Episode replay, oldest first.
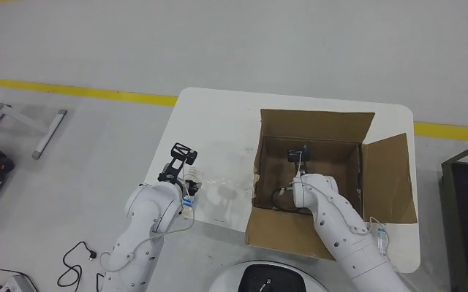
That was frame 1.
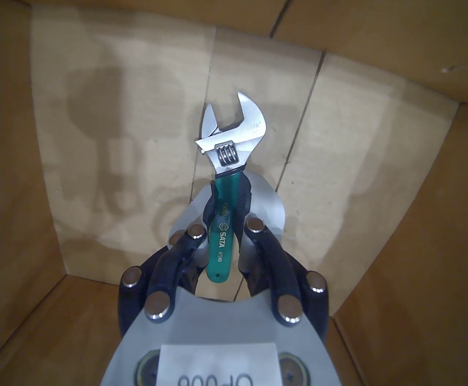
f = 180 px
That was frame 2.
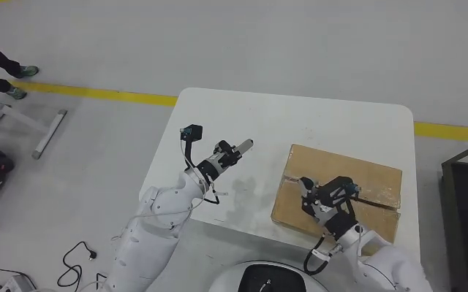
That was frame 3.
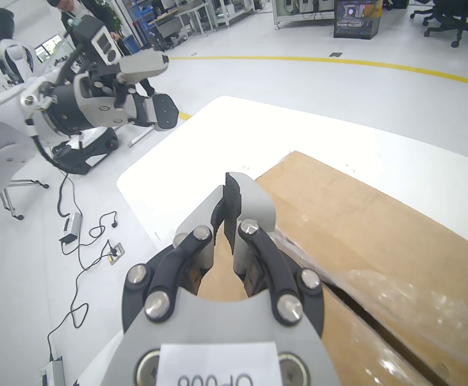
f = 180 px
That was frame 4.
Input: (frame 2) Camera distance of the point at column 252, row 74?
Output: Approximately 10.4 cm.
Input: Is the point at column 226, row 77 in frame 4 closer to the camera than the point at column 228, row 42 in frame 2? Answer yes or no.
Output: No.
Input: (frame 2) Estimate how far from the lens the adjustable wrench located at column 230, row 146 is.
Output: Approximately 11.3 cm.
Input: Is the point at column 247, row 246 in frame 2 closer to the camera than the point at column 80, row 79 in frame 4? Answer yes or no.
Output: Yes.
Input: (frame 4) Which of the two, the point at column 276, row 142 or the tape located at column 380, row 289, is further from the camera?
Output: The point at column 276, row 142.
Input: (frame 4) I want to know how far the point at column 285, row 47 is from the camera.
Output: Approximately 234.5 cm.
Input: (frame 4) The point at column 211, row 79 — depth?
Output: Approximately 241.9 cm.
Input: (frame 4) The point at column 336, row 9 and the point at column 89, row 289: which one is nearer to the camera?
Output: The point at column 89, row 289.
